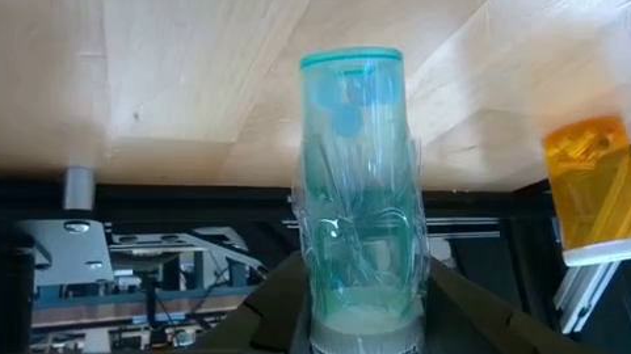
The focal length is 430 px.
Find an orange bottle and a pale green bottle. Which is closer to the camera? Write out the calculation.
Orange bottle: at (602, 192), depth ~ 19.9 cm
Pale green bottle: at (353, 192), depth ~ 8.6 cm
Compare the depths: 8.6 < 19.9
Answer: pale green bottle
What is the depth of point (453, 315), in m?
0.07
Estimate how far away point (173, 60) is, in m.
0.12
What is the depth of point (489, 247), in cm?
33.2
